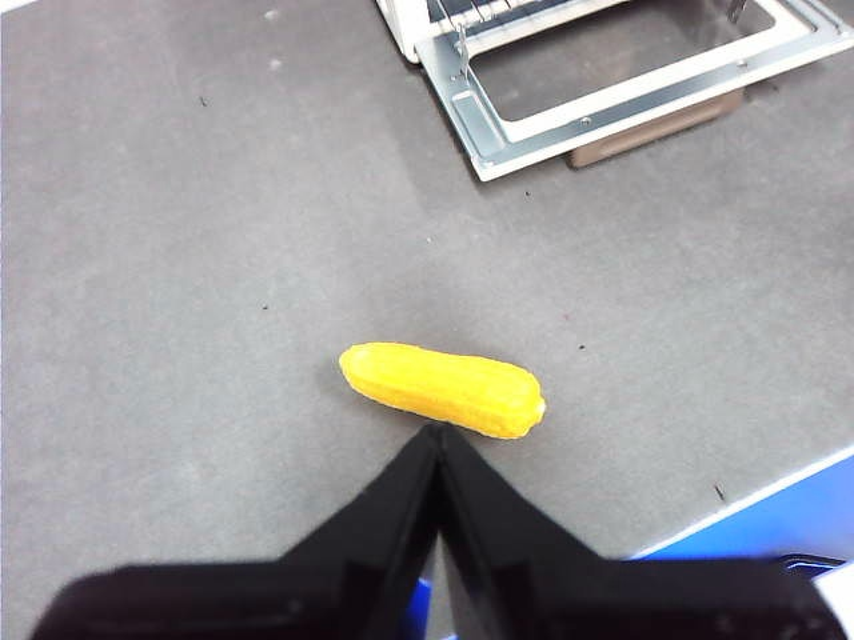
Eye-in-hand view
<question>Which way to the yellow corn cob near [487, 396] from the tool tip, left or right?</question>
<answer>right</answer>
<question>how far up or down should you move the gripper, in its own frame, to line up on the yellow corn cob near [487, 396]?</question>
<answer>9.2 cm down</answer>
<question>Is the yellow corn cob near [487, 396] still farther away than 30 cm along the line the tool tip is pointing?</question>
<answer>no</answer>
